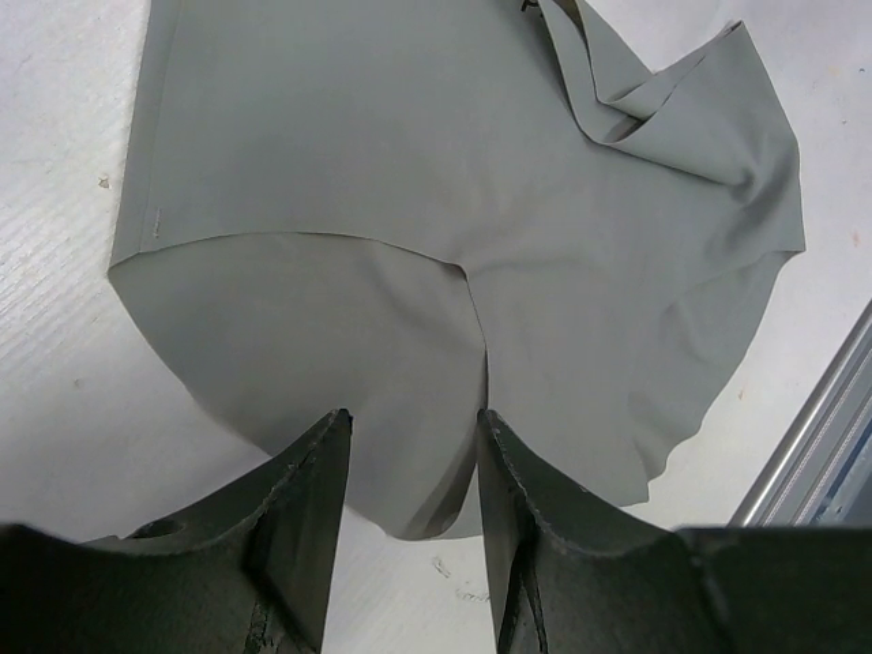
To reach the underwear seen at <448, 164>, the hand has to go right.
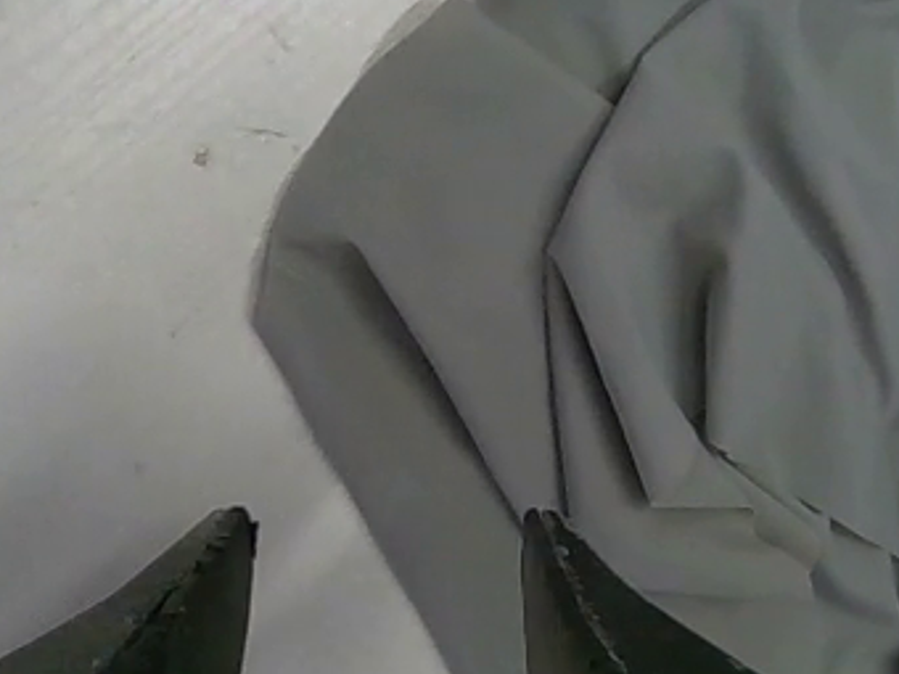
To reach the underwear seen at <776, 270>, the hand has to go right.
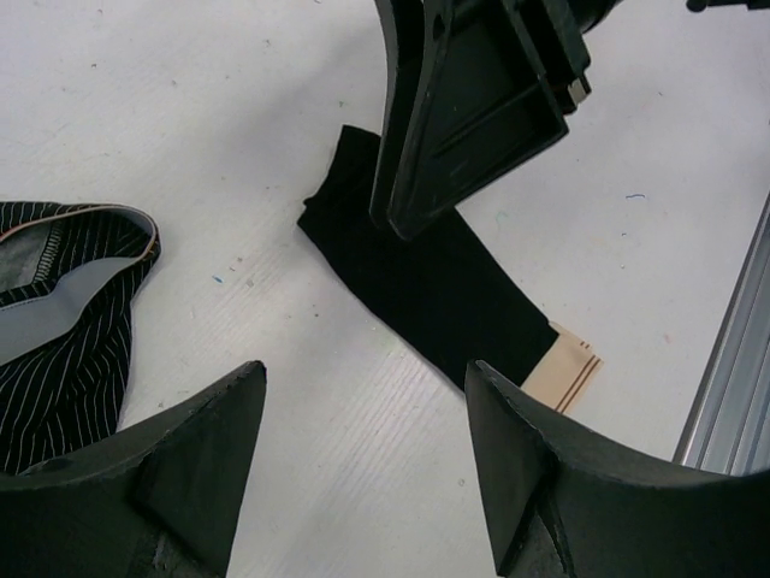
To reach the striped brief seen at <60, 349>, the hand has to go left.
